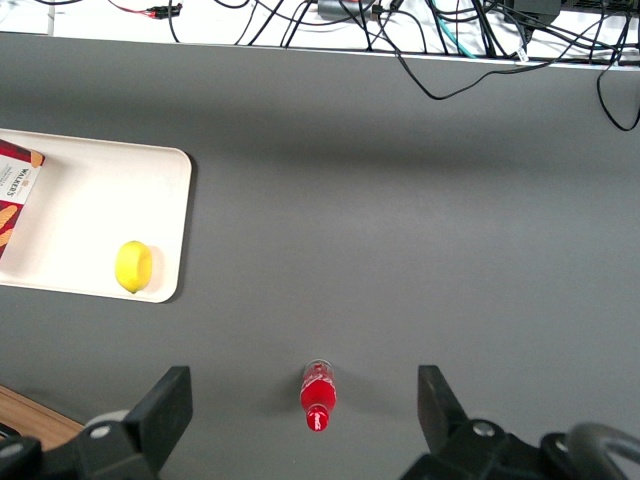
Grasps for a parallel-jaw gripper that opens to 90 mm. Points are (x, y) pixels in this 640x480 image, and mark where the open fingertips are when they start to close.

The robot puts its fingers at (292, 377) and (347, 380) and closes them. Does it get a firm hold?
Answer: No

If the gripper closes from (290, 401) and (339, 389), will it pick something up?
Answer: No

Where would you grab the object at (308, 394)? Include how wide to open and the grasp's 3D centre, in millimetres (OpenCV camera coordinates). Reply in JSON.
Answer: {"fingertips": [[287, 407], [344, 406]], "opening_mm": 75, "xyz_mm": [-11, 220, 508]}

